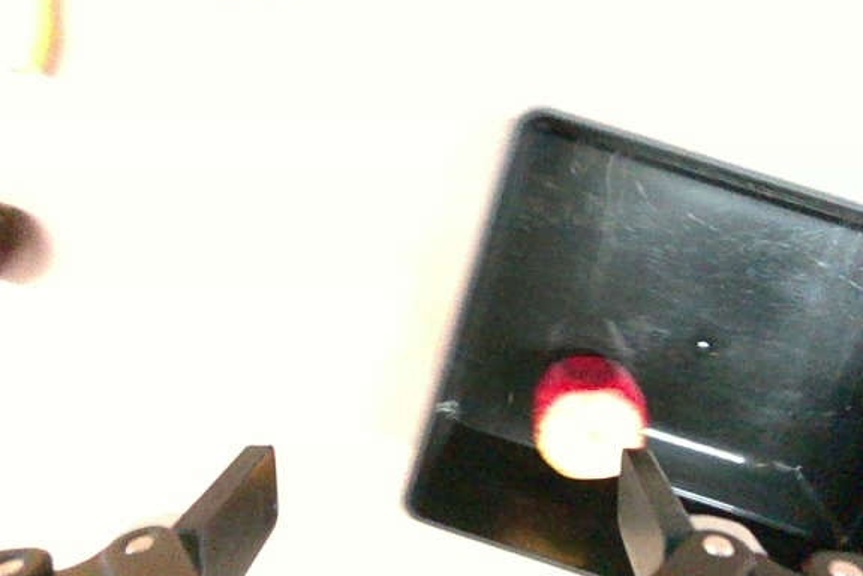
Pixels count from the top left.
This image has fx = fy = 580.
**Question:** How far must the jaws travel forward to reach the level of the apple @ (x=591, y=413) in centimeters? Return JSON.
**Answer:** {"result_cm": 17.0}

